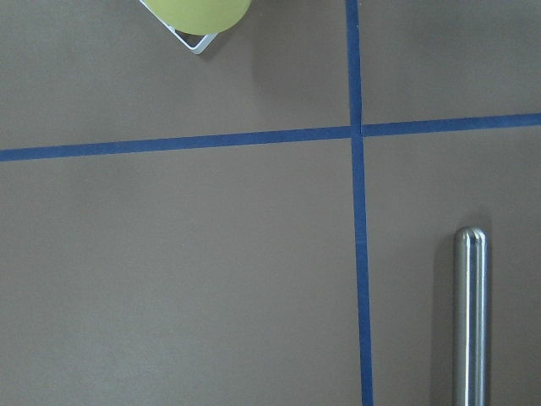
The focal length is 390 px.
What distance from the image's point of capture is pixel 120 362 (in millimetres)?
355

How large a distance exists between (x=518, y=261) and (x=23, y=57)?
1.486 ft

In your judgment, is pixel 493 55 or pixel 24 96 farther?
pixel 24 96

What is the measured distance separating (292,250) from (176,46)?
0.196m

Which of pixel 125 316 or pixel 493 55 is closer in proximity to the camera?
pixel 493 55

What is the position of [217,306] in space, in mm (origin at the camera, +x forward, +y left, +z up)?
(345, 47, -89)

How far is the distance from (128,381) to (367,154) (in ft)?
0.959

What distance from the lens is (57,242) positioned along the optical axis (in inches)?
13.65

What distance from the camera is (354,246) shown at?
0.334 meters

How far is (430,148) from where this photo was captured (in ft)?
1.061

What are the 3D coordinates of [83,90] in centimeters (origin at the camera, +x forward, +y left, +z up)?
(33.3, 15.9, 9.7)

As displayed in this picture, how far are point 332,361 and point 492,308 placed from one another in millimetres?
144

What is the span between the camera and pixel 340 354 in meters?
0.344

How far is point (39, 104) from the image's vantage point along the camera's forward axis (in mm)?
336

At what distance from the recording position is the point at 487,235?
0.328 metres

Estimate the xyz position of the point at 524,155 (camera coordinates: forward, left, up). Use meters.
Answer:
(0.320, -0.207, 0.041)

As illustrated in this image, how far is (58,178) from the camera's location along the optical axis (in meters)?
0.341

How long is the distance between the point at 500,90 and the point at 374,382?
26.8 cm

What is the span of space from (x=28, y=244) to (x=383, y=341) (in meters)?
0.324

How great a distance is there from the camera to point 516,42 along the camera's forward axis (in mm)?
312

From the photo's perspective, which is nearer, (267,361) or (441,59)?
(441,59)
